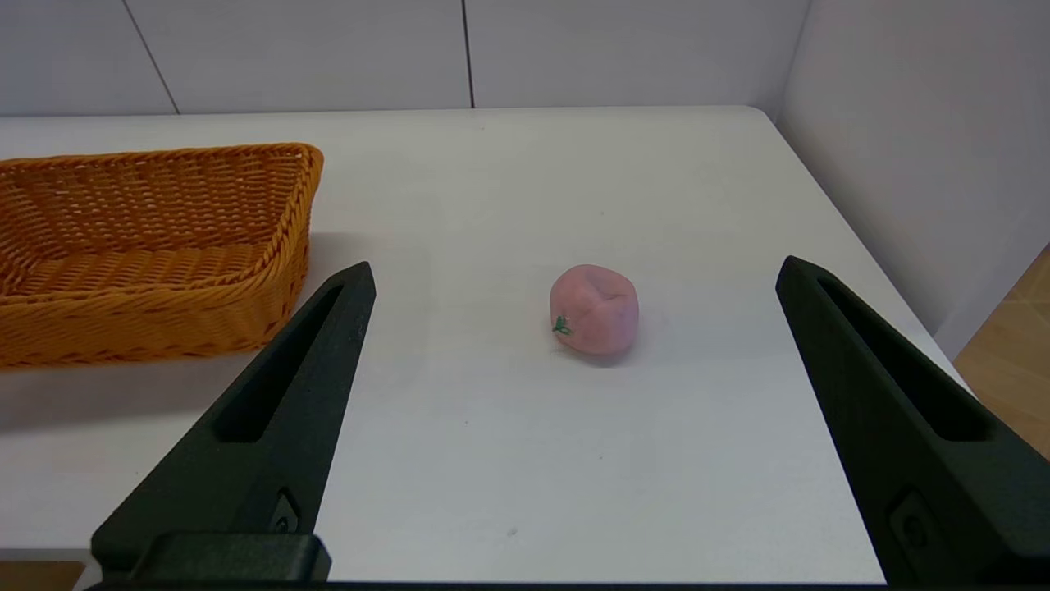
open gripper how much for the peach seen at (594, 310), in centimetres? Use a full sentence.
The true width of the peach seen at (594, 310) is 6 cm.

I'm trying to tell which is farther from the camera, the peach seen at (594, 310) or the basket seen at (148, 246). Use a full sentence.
From the camera's viewpoint, the farther of the peach seen at (594, 310) and the basket seen at (148, 246) is the basket.

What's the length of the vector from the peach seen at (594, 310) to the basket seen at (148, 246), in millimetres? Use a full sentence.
The estimated distance from the basket seen at (148, 246) to the peach seen at (594, 310) is 407 mm.

